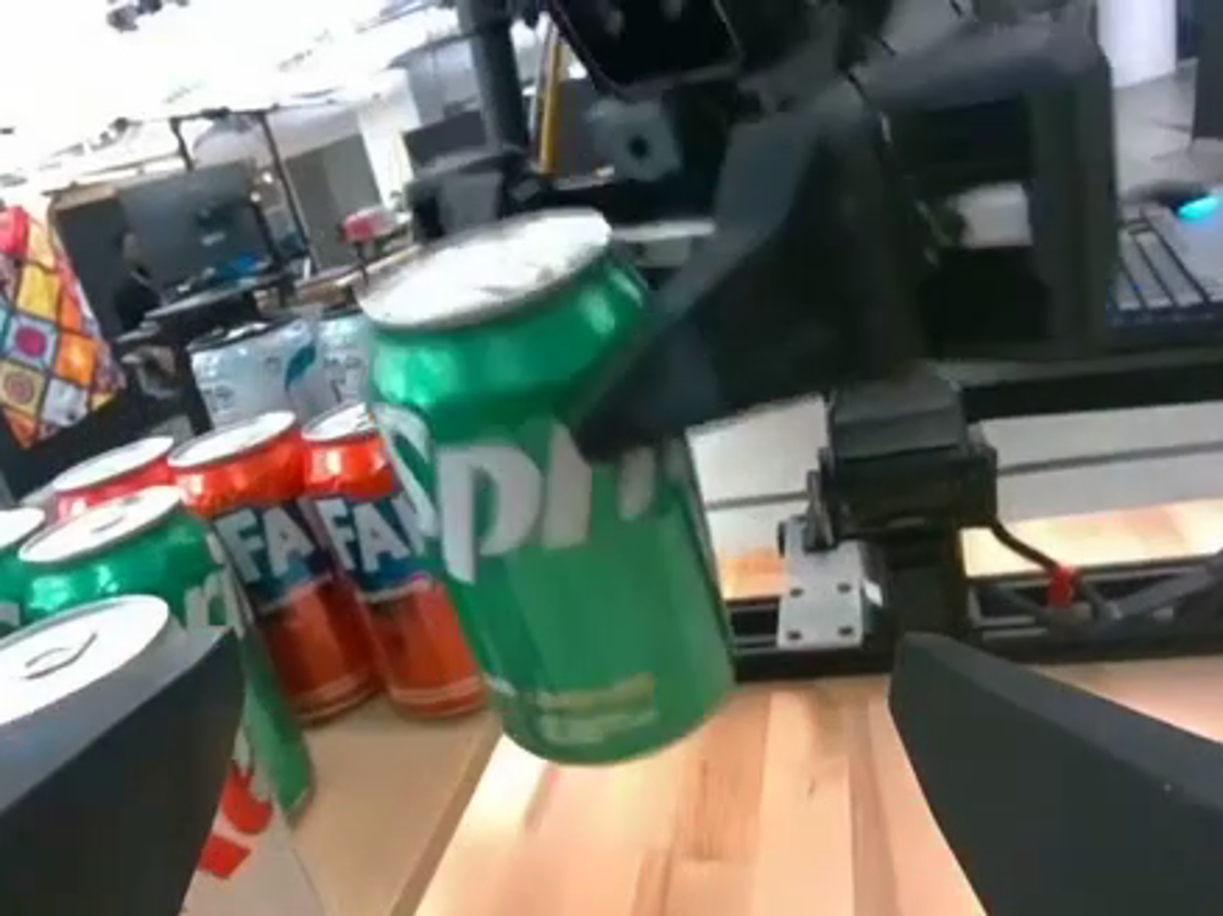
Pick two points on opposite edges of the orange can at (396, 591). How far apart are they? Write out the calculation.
Actual span ≈ 12.4 cm
Endpoints: (323, 417), (447, 713)
Span in pixels = √((447 − 323)² + (713 − 417)²) = 321 px
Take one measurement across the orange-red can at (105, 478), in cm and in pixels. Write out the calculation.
Actual span ≈ 4.6 cm
Endpoints: (58, 494), (166, 458)
Span in pixels = √((166 − 58)² + (494 − 458)²) = 114 px
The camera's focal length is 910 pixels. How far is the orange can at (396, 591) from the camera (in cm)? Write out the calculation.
Depth = focal length × actual span / span in pixels = 910 × 12.4 / 321 = 35.2 cm
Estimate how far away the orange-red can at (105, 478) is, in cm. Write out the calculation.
Depth = focal length × actual span / span in pixels = 910 × 4.6 / 114 = 36.7 cm
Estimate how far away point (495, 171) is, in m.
0.249
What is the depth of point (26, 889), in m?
0.065
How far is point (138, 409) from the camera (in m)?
5.482
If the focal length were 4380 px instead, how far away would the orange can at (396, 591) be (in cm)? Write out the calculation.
Depth = focal length × actual span / span in pixels = 4380 × 12.4 / 321 = 169.2 cm
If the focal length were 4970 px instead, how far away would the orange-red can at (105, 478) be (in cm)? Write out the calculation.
Depth = focal length × actual span / span in pixels = 4970 × 4.6 / 114 = 200.5 cm
